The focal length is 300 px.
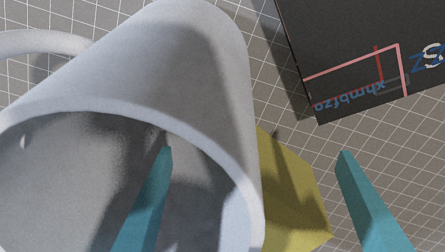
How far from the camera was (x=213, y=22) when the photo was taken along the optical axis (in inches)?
4.82

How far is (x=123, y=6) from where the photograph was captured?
0.502ft

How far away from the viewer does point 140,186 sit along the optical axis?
0.421 feet

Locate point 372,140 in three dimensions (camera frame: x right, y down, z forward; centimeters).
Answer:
(9.3, 0.9, 18.9)

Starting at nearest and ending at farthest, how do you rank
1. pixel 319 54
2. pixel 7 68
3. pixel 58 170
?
pixel 58 170 < pixel 319 54 < pixel 7 68

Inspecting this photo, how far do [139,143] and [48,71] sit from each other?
0.246 feet

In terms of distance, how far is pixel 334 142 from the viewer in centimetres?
19.1

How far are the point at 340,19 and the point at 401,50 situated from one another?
0.03m

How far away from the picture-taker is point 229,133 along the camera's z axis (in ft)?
0.21

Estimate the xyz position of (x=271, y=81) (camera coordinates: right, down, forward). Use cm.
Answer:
(2.7, -2.5, 17.1)

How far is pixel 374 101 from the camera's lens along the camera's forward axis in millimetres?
150

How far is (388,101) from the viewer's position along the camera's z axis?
0.490 feet

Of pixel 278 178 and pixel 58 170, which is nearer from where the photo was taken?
pixel 58 170

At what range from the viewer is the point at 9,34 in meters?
0.12

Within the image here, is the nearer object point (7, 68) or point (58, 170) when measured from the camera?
point (58, 170)

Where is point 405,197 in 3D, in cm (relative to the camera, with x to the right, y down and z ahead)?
(12.8, 5.0, 21.2)

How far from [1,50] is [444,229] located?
292mm

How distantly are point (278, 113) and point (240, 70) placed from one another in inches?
3.10

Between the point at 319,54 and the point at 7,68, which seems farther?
the point at 7,68

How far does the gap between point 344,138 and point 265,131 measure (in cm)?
4.9

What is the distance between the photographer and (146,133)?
15.8 centimetres

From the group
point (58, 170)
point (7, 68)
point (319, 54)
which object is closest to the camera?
point (58, 170)

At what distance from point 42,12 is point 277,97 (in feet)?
0.44
